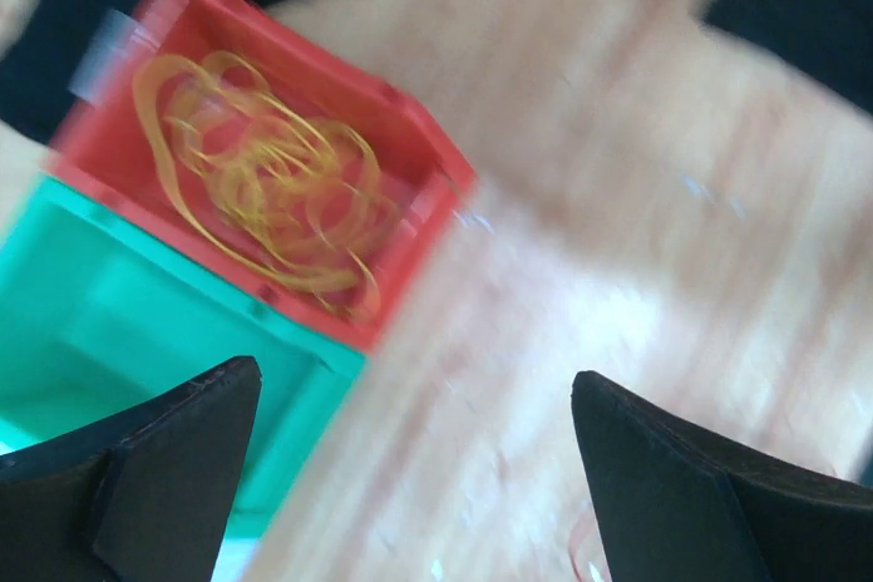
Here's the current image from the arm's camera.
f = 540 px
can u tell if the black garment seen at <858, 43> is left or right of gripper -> Right.
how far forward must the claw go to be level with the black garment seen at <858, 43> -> About 7.6 cm.
